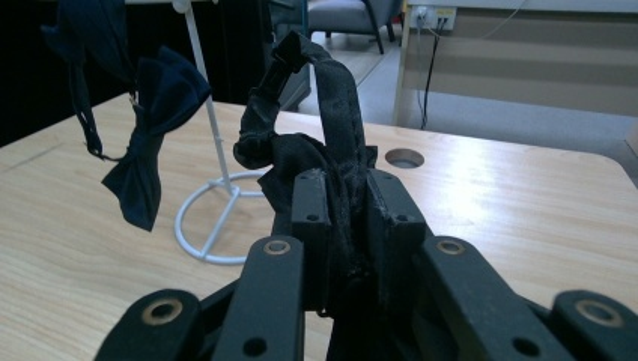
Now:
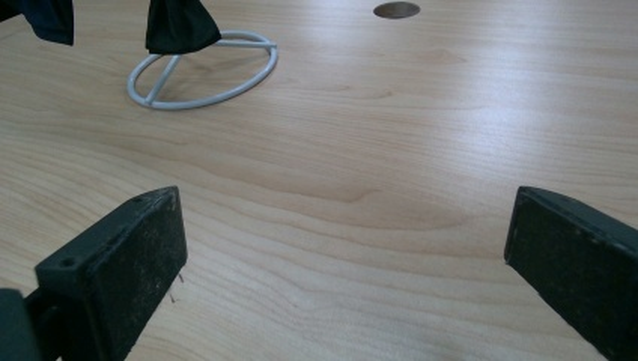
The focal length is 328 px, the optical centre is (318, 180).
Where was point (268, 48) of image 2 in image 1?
hidden
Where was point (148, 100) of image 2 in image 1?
[203, 252]
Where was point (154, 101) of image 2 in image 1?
[208, 254]
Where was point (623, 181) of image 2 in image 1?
out of view
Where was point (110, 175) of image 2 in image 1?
hidden
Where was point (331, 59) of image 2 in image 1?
hidden
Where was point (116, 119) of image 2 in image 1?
[170, 271]
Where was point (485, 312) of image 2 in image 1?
out of view
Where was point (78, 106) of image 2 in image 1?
[129, 251]
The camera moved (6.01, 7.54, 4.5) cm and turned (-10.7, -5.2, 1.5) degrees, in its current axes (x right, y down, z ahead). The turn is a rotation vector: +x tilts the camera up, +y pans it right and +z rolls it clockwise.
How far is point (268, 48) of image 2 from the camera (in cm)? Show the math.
Match in image 1: hidden, so can't triangulate
Estimated depth ≈ 30.6 cm
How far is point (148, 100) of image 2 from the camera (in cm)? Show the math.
Match in image 1: (203, 252)
Lens distortion: small
Corrected for the turn = (203, 252) rotated by (10.7, 5.2, -1.5) degrees = (239, 191)
Shift in x = 239 − 148 = 91 px
Pixels from centre = 239 − 318 = -79 px
Depth = (focal length × move right − pixels from centre × move ahead) ÷ shift = (328 × 6.01 − (-79) × 4.5) ÷ 91 = (1971.28 − (-355.5)) ÷ 91 = 2326.78 ÷ 91 = 25.6 cm
